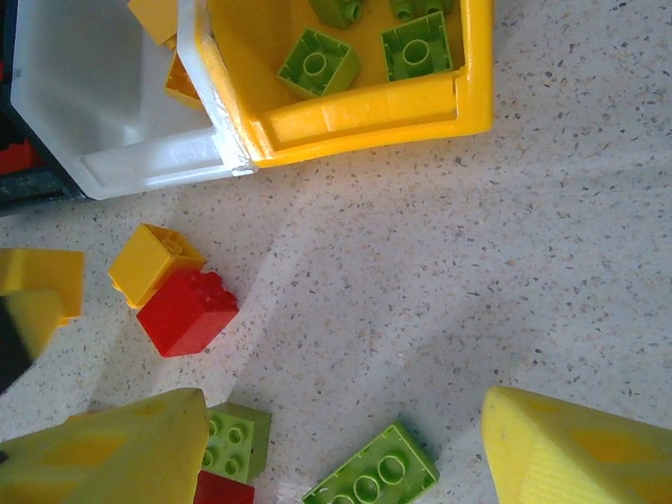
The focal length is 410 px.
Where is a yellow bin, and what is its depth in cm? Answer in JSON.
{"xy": [242, 39], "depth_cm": 19.6}
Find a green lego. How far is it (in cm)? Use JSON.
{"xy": [236, 450], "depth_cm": 21.4}
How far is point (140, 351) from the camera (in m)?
0.27
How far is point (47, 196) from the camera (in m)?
0.27
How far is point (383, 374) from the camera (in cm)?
21.1
